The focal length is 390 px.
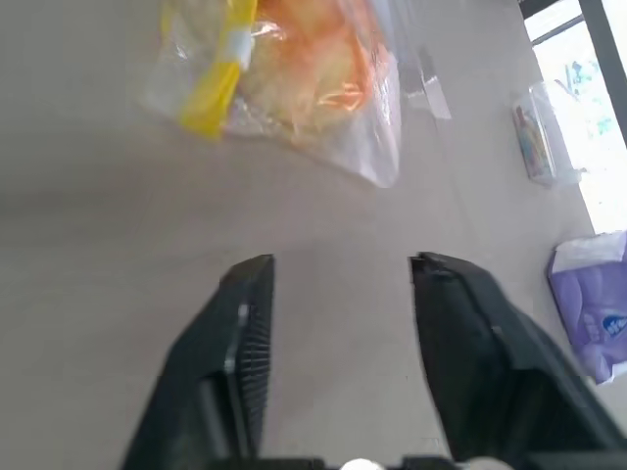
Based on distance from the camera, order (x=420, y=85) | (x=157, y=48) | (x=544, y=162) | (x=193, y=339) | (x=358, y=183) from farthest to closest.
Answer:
(x=544, y=162) → (x=420, y=85) → (x=358, y=183) → (x=157, y=48) → (x=193, y=339)

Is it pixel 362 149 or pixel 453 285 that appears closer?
pixel 453 285

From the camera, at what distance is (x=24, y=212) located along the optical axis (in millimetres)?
94

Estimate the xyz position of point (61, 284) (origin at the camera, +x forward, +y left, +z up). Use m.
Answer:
(0.096, 0.062, -0.013)

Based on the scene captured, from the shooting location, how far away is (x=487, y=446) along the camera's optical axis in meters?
0.065

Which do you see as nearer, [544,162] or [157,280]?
[157,280]

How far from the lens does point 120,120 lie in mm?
116

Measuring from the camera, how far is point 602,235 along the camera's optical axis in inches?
15.01

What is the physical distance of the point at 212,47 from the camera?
5.64 inches

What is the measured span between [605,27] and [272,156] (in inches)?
32.42

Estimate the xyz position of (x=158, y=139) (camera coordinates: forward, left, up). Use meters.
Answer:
(0.123, 0.048, 0.030)

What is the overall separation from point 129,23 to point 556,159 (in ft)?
1.357

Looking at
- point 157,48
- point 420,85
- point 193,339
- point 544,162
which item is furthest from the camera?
point 544,162

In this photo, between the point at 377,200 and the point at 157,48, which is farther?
the point at 377,200

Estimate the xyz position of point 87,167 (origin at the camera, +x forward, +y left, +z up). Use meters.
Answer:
(0.106, 0.061, 0.018)

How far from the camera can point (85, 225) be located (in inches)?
4.03

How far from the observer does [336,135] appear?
18.5cm

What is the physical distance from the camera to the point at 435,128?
0.882ft

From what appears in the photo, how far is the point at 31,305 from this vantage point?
0.091 meters

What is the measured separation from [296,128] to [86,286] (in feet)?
0.339

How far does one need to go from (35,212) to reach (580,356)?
424 mm

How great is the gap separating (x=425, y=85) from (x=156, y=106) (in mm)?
210

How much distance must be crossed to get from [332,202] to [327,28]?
74mm
